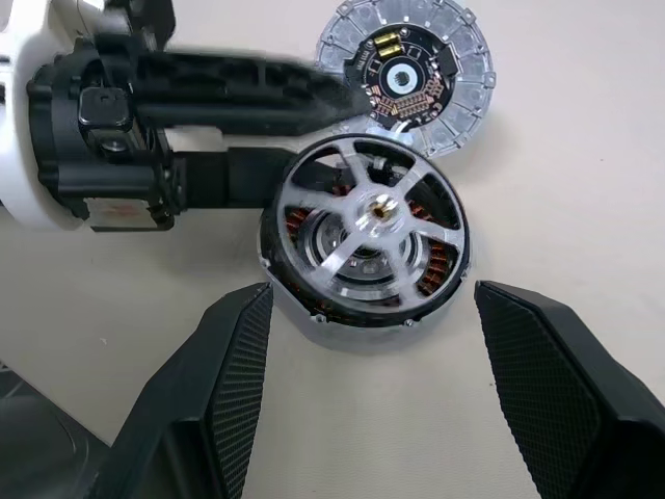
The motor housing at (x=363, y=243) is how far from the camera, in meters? Approximately 0.15 meters.
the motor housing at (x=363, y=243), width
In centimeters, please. Approximately 8 centimeters.
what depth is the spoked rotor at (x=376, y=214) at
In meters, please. Approximately 0.15 meters.
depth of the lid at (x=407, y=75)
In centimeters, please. Approximately 20 centimeters.
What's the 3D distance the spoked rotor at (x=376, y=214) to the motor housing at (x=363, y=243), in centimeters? Approximately 1 centimeter.
